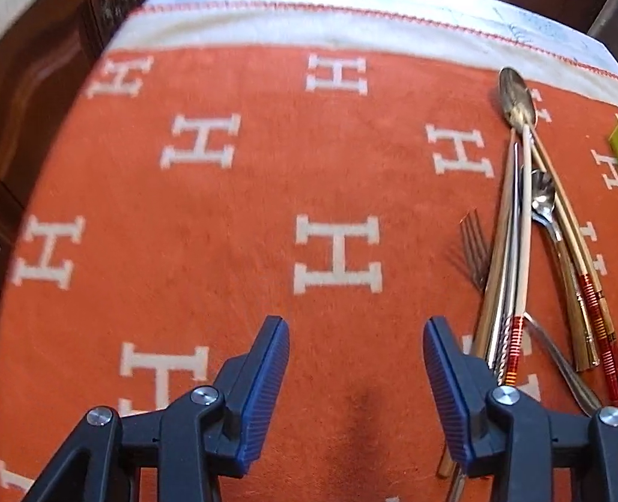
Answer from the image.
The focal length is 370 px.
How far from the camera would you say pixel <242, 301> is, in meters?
0.19 m.
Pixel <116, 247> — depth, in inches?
8 in.
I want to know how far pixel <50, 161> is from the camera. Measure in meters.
0.21 m.
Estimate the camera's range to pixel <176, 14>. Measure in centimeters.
29 cm.
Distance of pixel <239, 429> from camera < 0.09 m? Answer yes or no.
Yes.
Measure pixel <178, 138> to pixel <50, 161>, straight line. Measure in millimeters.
102 mm.
